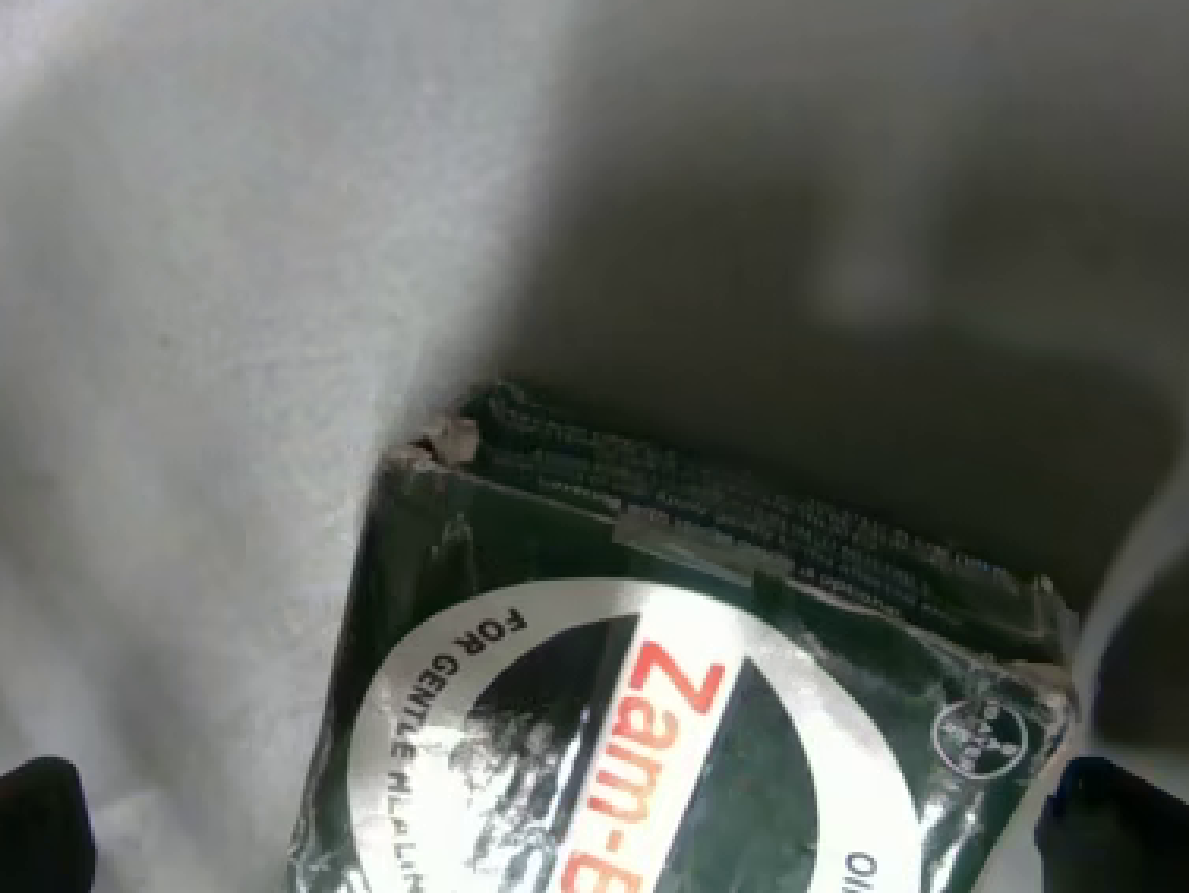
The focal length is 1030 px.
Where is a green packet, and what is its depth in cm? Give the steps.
Position in the image: (679, 758)
Opposite edges: (340, 650), (974, 883)
Size in pixels = √((974 − 340)² + (883 − 650)²) = 675 px
True size ≈ 6.0 cm
Depth = focal length × true size / size in pixels = 1030 × 6.0 / 675 = 9.2 cm
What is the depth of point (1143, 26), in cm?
8.7
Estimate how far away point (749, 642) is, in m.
0.09
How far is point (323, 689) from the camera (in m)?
0.13
